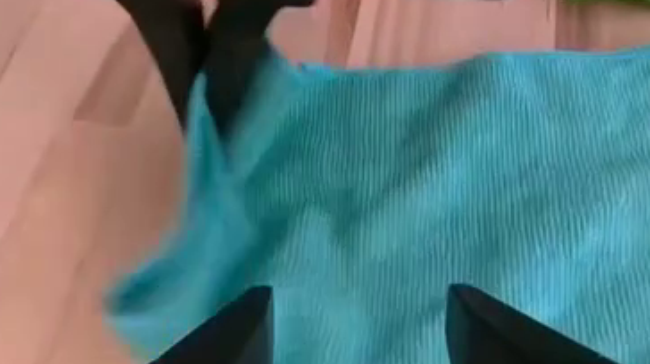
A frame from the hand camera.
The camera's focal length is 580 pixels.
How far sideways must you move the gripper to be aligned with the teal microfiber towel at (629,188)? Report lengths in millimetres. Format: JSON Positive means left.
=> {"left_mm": -104}
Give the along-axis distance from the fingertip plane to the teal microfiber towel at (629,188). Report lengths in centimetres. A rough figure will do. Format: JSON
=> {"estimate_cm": 10}
